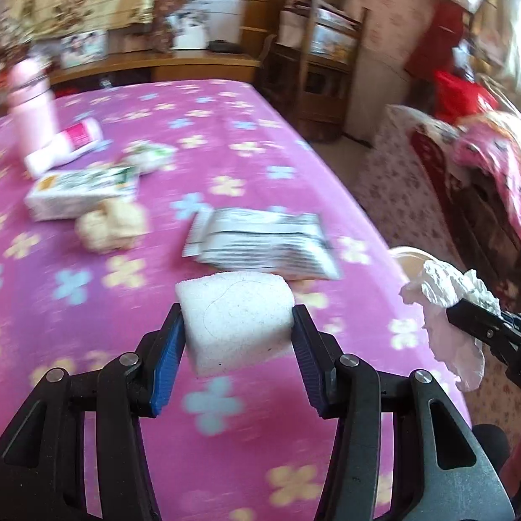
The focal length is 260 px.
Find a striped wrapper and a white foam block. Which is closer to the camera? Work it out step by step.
Striped wrapper: pixel (263, 244), depth ~ 21.7 cm
White foam block: pixel (238, 324), depth ~ 10.5 cm
Comparison: 10.5 < 21.7
Answer: white foam block
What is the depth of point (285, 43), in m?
1.114
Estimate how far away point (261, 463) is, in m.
0.132
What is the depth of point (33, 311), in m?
0.171
